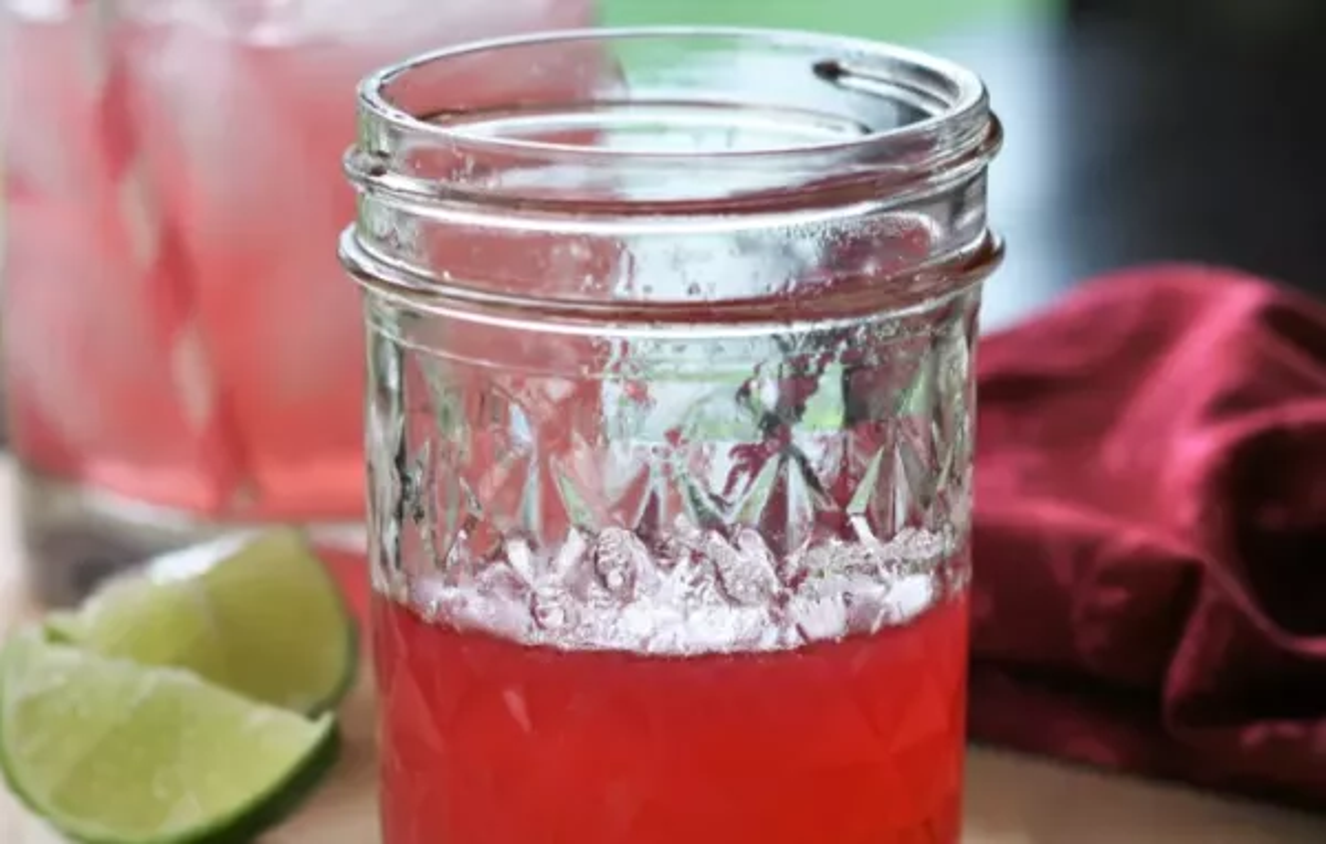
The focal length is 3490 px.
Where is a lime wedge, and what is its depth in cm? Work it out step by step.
Position in the image: (230, 619)
Edges: (54, 615), (354, 633)
Apparent size = √((354 - 54)² + (633 - 615)²) = 301 px
Real size ≈ 3.8 cm
Distance from the camera = focal length × real size / apparent size = 3490 × 3.8 / 301 = 44.1 cm
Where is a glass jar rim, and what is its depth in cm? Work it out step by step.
Position in the image: (827, 67)
Edges: (359, 98), (982, 85)
Apparent size = √((982 - 359)² + (98 - 85)²) = 623 px
Real size ≈ 6.7 cm
Distance from the camera = focal length × real size / apparent size = 3490 × 6.7 / 623 = 37.5 cm
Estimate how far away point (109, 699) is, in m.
0.42
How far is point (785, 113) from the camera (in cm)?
40.3
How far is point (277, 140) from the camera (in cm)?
44.8
